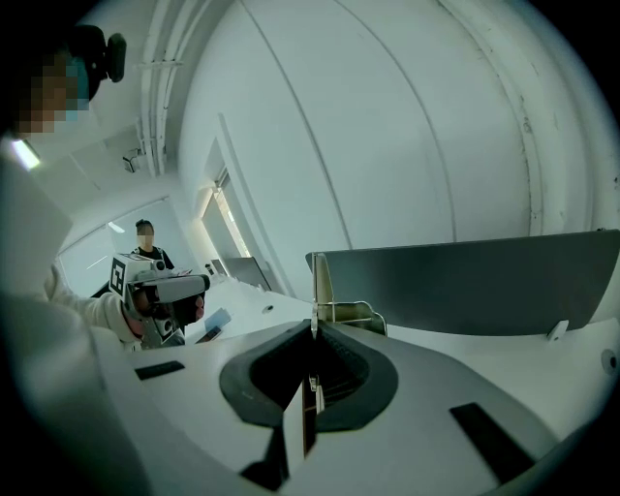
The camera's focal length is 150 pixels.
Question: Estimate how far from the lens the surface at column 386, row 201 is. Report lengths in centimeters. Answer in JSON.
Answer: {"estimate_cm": 35.5}

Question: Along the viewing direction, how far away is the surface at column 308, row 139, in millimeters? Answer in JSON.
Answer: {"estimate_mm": 402}

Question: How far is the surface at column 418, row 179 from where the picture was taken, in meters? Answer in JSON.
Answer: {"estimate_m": 0.283}

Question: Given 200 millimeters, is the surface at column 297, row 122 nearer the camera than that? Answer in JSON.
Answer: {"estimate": false}

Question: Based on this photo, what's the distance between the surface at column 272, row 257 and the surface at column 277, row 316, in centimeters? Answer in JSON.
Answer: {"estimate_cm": 33.0}

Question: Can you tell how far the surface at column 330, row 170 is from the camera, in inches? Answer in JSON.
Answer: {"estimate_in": 16.2}

